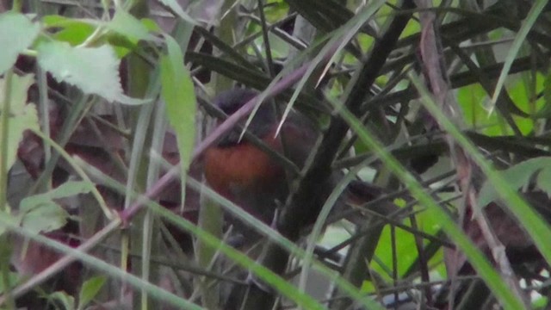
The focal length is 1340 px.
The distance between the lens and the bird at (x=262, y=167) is 79 centimeters.
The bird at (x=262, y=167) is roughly 6 centimeters across.
